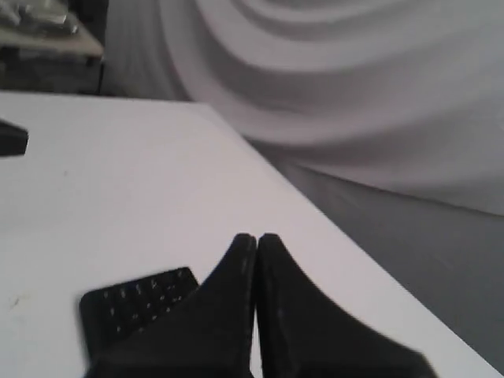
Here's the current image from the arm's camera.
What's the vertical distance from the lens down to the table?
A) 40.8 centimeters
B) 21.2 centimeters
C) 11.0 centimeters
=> A)
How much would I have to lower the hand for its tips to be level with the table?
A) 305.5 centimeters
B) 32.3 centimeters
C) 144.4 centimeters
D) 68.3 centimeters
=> B)
